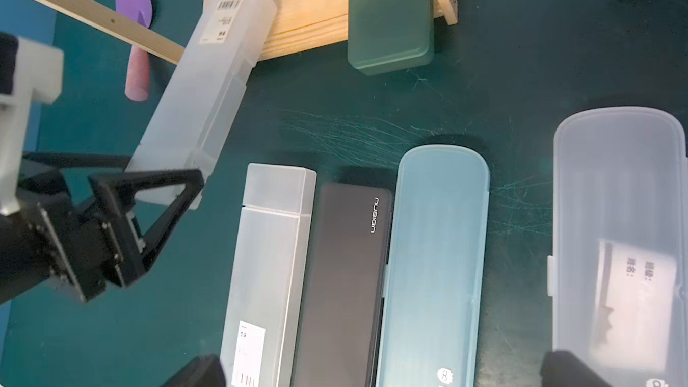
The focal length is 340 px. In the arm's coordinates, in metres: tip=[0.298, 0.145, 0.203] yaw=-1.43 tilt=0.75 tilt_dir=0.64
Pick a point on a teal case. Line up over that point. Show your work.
Teal case: at (434, 272)
Going straight down, the gripper lands at: (475, 301)
Offset right in the picture ≈ -0.030 m
Offset up in the picture ≈ 0.019 m
Picture right, in the arm's axes = (cos(yaw), sin(yaw)) = (cos(-1.43), sin(-1.43)) = (0.140, -0.990)
Picture up, in the arm's axes = (-sin(yaw), cos(yaw)) = (0.990, 0.140)
Move = offset right · picture right + offset up · picture up = -0.030 · (0.140, -0.990) + 0.019 · (0.990, 0.140) = (0.015, 0.032) m
Target = tip + move = (0.298, 0.145) + (0.015, 0.032) = (0.313, 0.177) m
Distance to move = √(0.015² + 0.032²) = 0.035 m
Lined up to begin with (within 0.02 m)? 0.035 ≥ 0.02, so no
